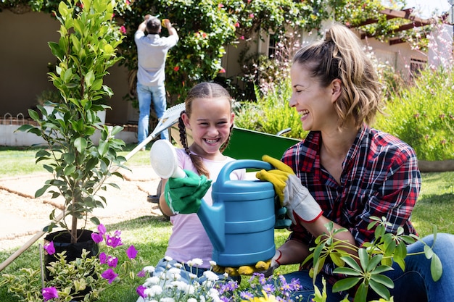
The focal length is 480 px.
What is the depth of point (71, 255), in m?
1.970
